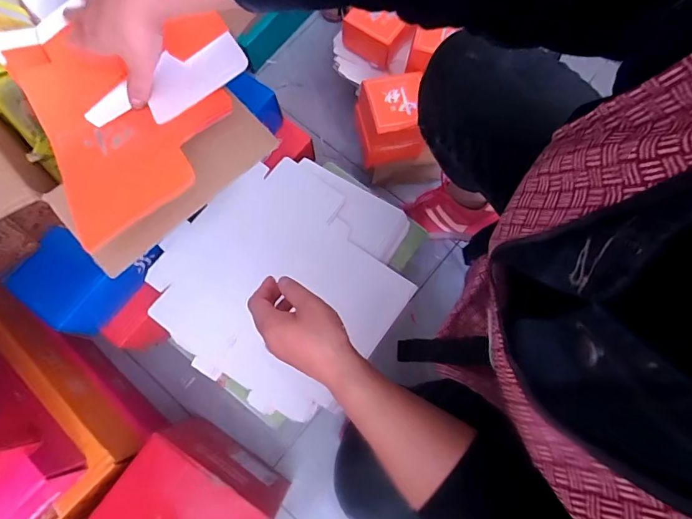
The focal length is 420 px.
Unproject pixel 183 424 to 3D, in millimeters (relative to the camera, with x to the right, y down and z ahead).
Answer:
(-277, 282, 724)

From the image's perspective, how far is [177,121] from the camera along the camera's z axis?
15.74 inches

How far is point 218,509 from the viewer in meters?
0.582

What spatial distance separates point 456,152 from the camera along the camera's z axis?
1.612 feet

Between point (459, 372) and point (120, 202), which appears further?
point (459, 372)

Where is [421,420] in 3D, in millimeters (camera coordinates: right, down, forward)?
(62, 132, 349)

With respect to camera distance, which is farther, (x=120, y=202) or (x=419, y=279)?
(x=419, y=279)

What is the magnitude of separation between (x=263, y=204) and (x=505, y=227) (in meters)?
0.448

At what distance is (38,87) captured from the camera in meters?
0.439

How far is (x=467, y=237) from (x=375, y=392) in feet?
1.718

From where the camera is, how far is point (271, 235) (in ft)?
2.153

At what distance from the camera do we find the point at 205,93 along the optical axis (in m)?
0.407

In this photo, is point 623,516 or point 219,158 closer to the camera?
point 623,516

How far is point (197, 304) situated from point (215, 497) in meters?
0.269

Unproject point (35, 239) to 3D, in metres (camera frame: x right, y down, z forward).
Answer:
(-0.439, -0.029, 0.599)

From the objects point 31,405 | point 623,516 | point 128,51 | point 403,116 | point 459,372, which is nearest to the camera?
point 623,516

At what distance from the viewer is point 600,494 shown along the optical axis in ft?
0.674

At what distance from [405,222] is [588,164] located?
43.8cm

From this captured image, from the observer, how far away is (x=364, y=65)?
33.36 inches

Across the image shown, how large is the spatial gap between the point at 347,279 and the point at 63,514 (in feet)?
1.710

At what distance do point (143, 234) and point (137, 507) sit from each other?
0.437m

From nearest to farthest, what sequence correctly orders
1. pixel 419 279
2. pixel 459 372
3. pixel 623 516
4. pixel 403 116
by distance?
pixel 623 516 → pixel 459 372 → pixel 403 116 → pixel 419 279

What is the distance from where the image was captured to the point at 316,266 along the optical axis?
65.6cm
